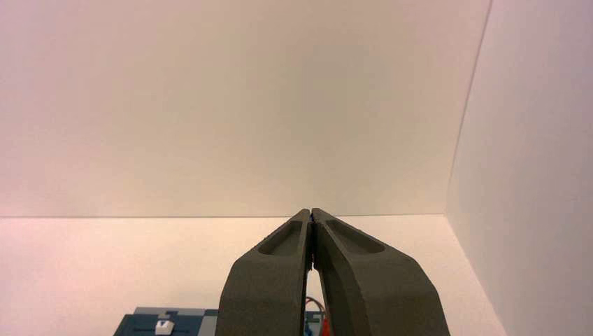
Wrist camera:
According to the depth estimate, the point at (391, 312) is 69 mm from the camera.
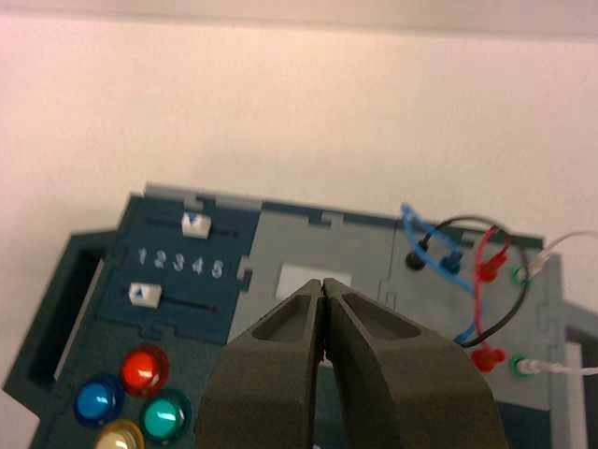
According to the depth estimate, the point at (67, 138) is 462 mm from the camera.
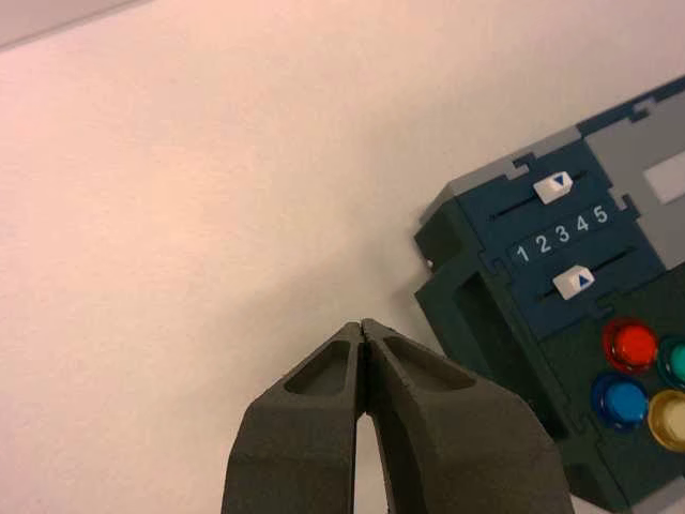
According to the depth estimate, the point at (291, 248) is 359 mm from the camera.
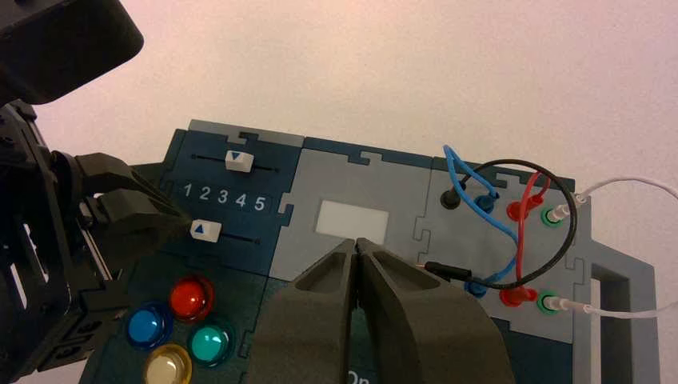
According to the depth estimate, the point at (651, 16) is 366 mm from the camera.
